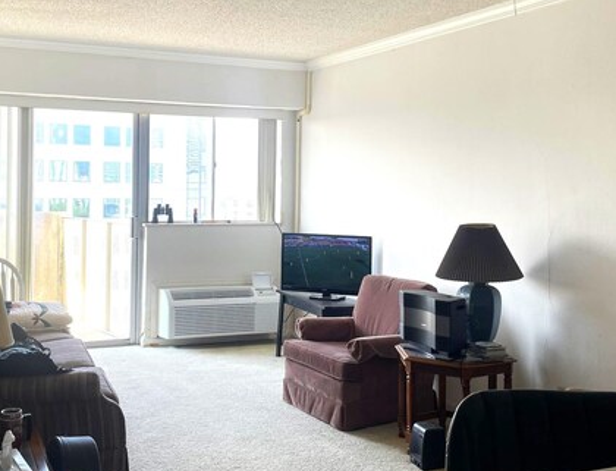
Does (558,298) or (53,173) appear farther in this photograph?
(53,173)

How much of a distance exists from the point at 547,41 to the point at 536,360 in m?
1.84

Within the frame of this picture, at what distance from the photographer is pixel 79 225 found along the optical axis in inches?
281

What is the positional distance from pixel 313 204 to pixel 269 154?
28.4 inches

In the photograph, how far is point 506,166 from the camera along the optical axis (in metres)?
4.99

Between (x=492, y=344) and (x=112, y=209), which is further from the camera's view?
(x=112, y=209)

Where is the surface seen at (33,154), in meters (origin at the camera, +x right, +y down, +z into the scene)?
(-2.30, -0.67, 6.91)

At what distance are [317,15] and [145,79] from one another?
2.14 m

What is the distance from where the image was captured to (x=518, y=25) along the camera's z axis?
4.91 meters

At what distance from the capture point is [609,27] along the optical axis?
4.27 m

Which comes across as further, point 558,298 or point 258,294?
point 258,294

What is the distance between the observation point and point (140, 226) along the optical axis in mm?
7370

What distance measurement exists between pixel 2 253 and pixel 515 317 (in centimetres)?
423

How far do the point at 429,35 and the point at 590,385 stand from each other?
8.79 ft

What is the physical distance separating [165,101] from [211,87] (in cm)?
44

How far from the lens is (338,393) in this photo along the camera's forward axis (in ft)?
16.0

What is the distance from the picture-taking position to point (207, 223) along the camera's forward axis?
754cm

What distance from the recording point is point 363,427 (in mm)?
4906

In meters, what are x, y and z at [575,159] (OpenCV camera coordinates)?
(1.47, -0.42, 4.48)

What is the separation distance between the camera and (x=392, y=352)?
4.90 metres

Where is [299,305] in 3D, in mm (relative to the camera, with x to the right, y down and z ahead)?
(-64, 561, 6528)
